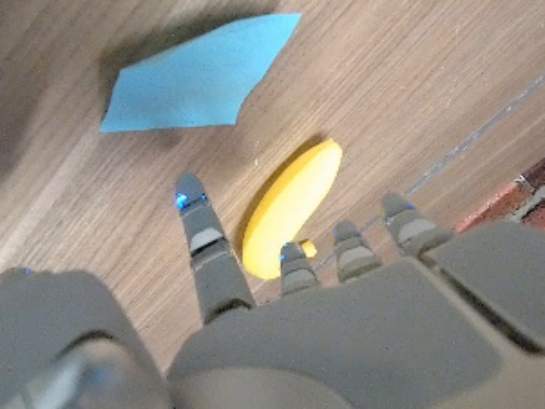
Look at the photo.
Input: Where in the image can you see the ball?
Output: I don't see a ball.
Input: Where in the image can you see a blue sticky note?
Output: 198,75
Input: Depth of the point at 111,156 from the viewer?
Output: About 206mm.
